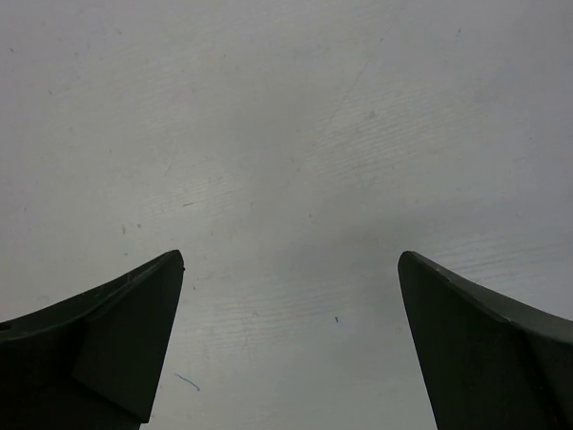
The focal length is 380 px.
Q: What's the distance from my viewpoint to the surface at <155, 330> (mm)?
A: 121 millimeters
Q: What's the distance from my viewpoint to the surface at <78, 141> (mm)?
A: 314 millimeters
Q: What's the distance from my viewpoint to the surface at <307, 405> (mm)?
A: 280 millimeters
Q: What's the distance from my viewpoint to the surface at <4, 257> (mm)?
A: 343 millimeters
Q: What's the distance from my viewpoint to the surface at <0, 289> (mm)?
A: 346 millimeters
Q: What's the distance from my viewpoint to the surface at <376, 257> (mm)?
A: 260 millimeters
